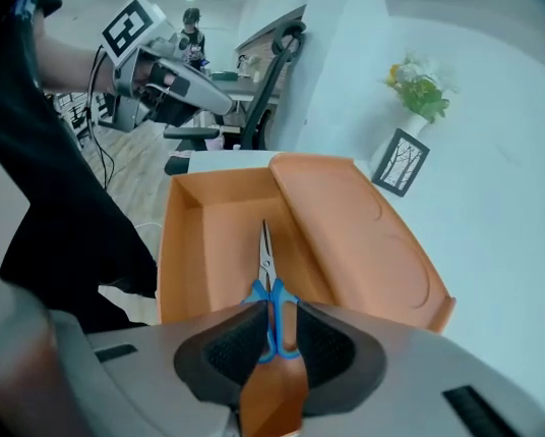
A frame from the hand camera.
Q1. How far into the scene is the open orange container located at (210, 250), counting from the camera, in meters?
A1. 0.194 m.

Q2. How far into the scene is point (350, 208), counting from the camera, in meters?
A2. 0.179 m.

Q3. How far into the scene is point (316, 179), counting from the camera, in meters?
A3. 0.201 m.

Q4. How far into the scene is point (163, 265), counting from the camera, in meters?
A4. 0.124 m.

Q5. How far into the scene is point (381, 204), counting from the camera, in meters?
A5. 0.191 m.

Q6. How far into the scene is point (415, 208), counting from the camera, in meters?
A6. 0.375 m.

